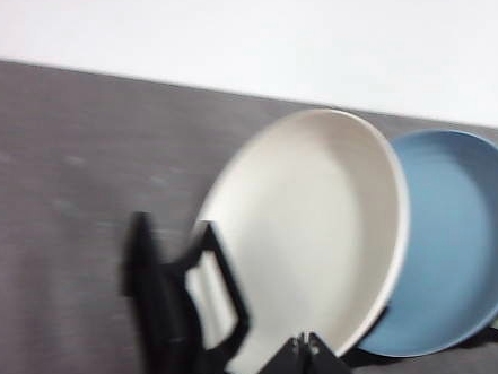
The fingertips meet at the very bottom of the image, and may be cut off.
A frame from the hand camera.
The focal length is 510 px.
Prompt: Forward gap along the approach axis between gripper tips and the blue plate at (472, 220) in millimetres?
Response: 305

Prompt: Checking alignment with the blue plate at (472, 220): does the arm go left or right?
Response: right

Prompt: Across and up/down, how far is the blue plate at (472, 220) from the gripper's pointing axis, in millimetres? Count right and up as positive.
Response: (139, -59)

